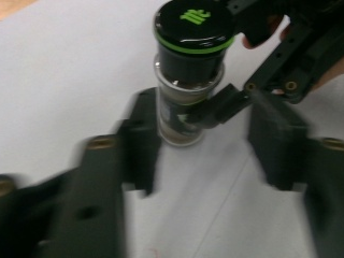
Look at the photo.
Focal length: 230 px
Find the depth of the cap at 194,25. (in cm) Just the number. 11.0
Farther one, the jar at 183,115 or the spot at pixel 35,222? jar at 183,115
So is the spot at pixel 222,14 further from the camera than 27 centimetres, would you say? no
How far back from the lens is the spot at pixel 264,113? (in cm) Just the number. 8.8
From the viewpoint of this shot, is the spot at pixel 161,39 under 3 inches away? no
